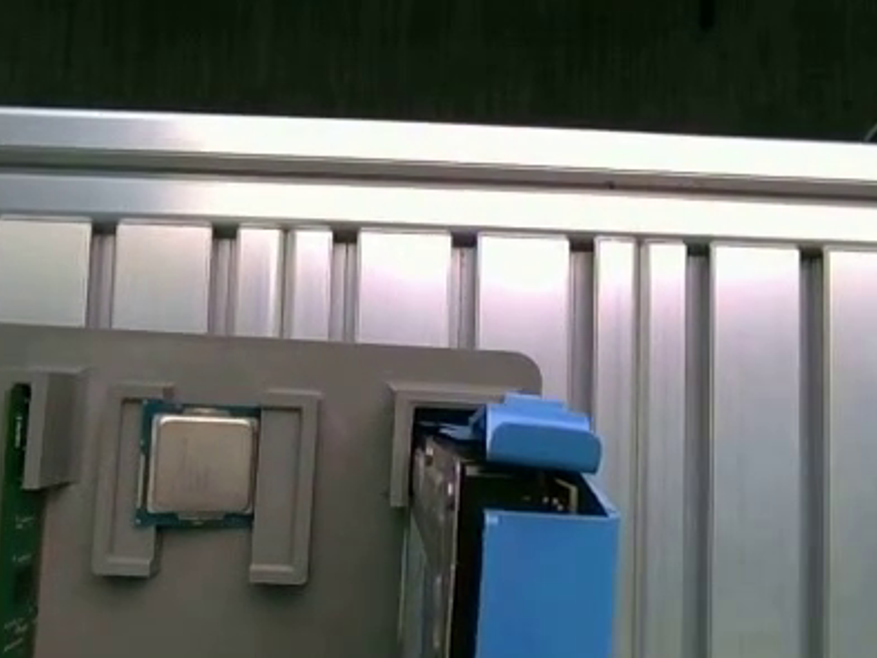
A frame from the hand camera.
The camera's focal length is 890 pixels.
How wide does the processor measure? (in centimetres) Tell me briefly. 3.3 centimetres, roughly.
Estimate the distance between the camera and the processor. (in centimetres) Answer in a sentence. Its depth is about 26.5 centimetres.
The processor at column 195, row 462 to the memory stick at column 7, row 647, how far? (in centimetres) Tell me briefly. Around 7.4 centimetres, point to point.
